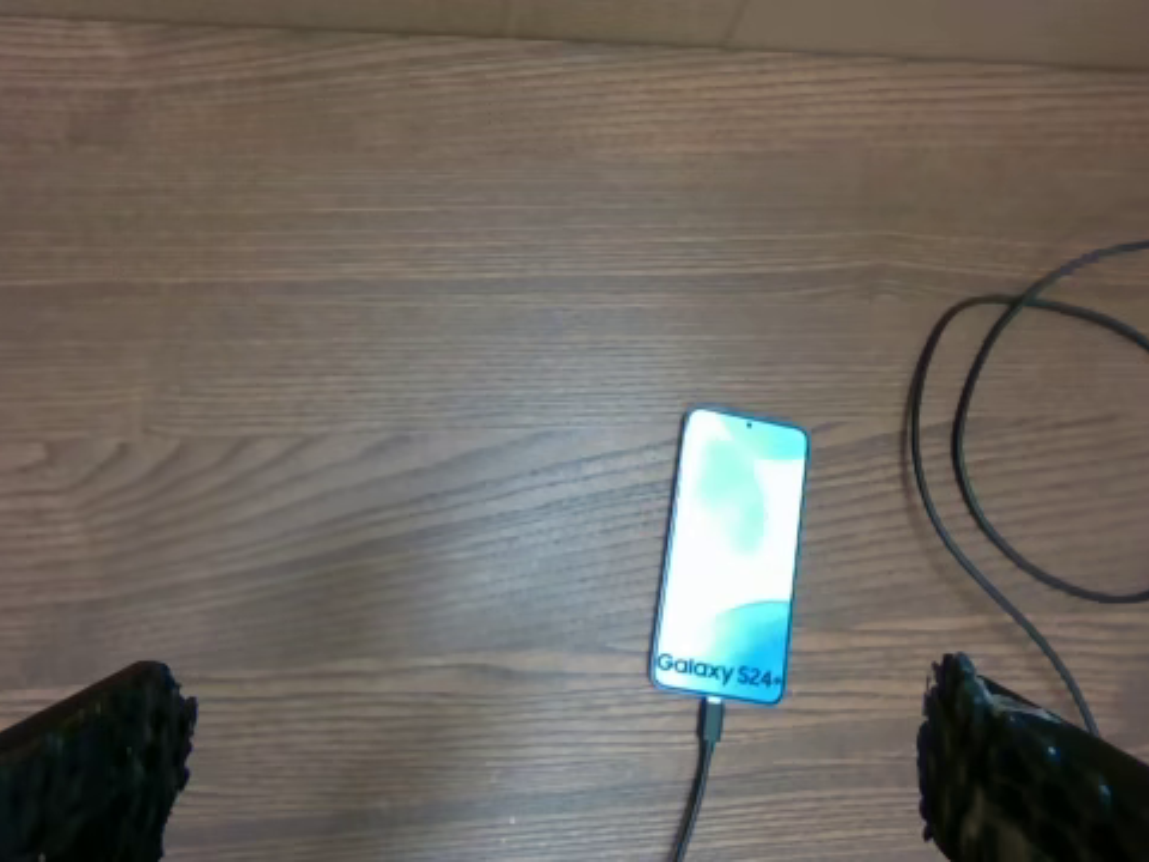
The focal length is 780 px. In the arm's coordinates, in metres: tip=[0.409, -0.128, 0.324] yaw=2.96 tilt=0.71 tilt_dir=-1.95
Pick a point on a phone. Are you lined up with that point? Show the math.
Phone: at (740, 477)
Spot straight below the gripper: (456, 636)
Error right in the picture ≈ 0.156 m
Error up in the picture ≈ 0.090 m
Picture right, in the arm's axes = (cos(yaw), sin(yaw)) = (cos(2.96), sin(2.96)) = (-0.984, 0.181)
Picture up, in the arm's axes = (-sin(yaw), cos(yaw)) = (-0.181, -0.984)
Move = error right × picture right + error up × picture up = 0.156 × (-0.984, 0.181) + 0.090 × (-0.181, -0.984) = (-0.170, -0.060) m
New position = tip + move = (0.409, -0.128) + (-0.170, -0.060) = (0.239, -0.188) m
Distance to move = √((-0.170)² + (-0.060)²) = 0.180 m
Lined up (within 0.02 m)? 0.180 ≥ 0.02, so no
